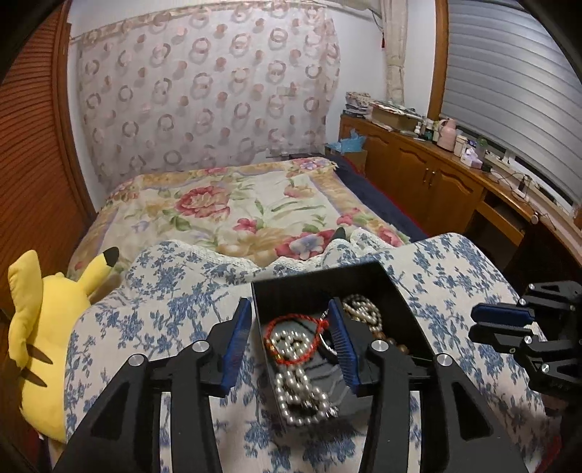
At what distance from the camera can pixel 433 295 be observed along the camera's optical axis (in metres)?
0.251

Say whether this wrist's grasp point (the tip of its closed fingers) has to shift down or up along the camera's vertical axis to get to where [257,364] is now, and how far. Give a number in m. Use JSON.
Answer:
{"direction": "down", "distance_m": 0.074}

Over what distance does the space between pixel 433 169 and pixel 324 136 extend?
3.730 feet

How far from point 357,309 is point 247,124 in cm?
190.0

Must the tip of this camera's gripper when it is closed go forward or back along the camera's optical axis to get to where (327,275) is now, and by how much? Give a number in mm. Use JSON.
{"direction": "forward", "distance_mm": 75}

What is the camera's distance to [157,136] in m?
1.445

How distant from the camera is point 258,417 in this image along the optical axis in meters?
0.149

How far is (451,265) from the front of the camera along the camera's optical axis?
0.966ft

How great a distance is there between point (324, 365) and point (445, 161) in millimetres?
1429

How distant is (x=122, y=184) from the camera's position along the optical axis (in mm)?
953

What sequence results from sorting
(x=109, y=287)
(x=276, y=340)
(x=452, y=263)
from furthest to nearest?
(x=109, y=287) > (x=452, y=263) > (x=276, y=340)

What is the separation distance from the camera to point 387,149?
1.494 m

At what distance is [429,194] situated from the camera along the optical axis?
124.6 cm

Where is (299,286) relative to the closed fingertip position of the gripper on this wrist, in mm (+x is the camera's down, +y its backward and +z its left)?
(0, -72, -8)

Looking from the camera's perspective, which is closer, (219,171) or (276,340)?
(276,340)

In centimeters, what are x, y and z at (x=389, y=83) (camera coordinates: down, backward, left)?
(-149.4, -147.8, -89.6)

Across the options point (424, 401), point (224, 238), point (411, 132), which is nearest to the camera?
point (424, 401)

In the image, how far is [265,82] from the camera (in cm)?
148.4

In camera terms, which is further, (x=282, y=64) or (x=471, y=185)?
(x=282, y=64)

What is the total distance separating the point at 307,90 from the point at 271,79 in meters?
0.332

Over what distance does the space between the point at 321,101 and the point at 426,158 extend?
1.093m

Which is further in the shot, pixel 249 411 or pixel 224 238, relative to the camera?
pixel 224 238

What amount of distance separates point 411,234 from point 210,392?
916 millimetres

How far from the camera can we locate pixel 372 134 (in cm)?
160.1

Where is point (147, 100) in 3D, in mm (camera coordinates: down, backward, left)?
(-1169, -1211, 1137)

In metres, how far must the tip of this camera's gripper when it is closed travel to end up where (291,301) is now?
0.082

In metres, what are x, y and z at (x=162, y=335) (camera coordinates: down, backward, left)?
(0.094, -0.197, 0.137)
